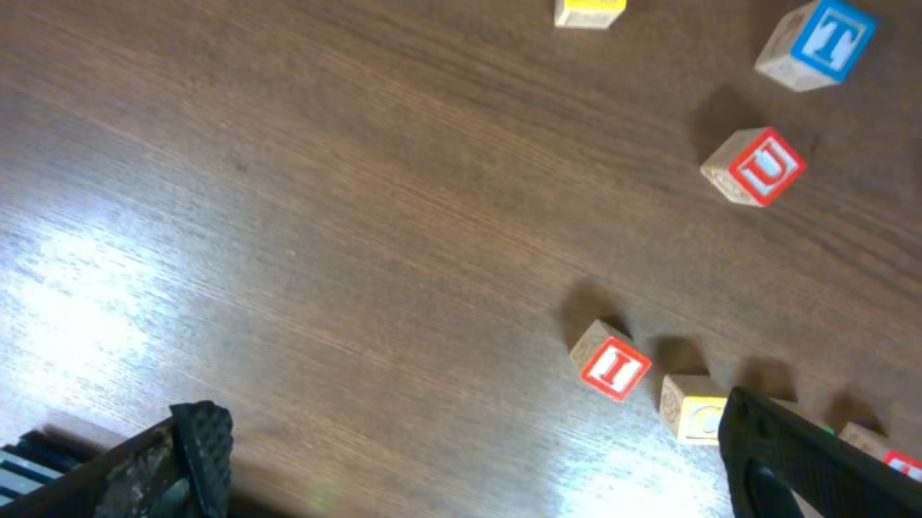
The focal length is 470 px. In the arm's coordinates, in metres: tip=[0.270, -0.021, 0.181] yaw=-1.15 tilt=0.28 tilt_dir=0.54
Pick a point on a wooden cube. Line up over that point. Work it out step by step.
Wooden cube: pixel (693, 400)
Spot straight below the gripper: (471, 260)
Offset right in the image ~ 0.129 m
Offset up in the image ~ -0.074 m
Image right, in the arm's axes = (cos(yaw), sin(yaw)) = (cos(-1.15), sin(-1.15)) = (0.408, -0.913)
Image up, in the arm's axes = (-sin(yaw), cos(yaw)) = (0.913, 0.408)
Move = offset right * image right + offset up * image up = 0.129 * (0.408, -0.913) + (-0.074) * (0.913, 0.408) = (-0.015, -0.148) m
New position = tip + move = (0.270, -0.021) + (-0.015, -0.148) = (0.255, -0.169) m
Length of the move = sqrt((-0.015)**2 + (-0.148)**2) = 0.149 m
Lined up before moving (within 0.02 m)? 0.149 >= 0.02, so no
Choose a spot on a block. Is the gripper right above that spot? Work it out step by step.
Block: pixel (754, 166)
Spot straight below the gripper: (471, 260)
Offset right in the image ~ 0.145 m
Offset up in the image ~ 0.058 m
Image right, in the arm's axes = (cos(yaw), sin(yaw)) = (cos(-1.15), sin(-1.15)) = (0.408, -0.913)
Image up, in the arm's axes = (-sin(yaw), cos(yaw)) = (0.913, 0.408)
Move = offset right * image right + offset up * image up = 0.145 * (0.408, -0.913) + 0.058 * (0.913, 0.408) = (0.112, -0.109) m
New position = tip + move = (0.270, -0.021) + (0.112, -0.109) = (0.382, -0.130) m
Length of the move = sqrt(0.112**2 + (-0.109)**2) = 0.156 m
Lined up (within 0.02 m)? 0.156 >= 0.02, so no
